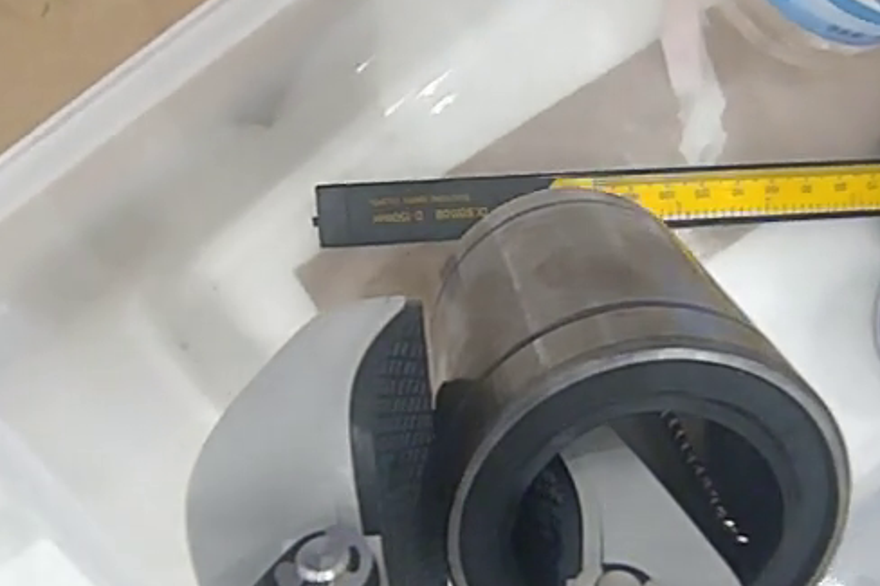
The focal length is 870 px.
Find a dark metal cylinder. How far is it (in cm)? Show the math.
Pixel: (567, 320)
Opposite edges: (436, 439), (816, 396)
Size in pixels = √((816 − 436)² + (439 − 396)²) = 382 px
Real size ≈ 5.3 cm
Distance = focal length × real size ÷ size in pixels = 870 × 5.3 ÷ 382 = 12.1 cm
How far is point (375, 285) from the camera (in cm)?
23.3
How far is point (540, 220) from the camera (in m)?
0.160
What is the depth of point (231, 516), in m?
0.107
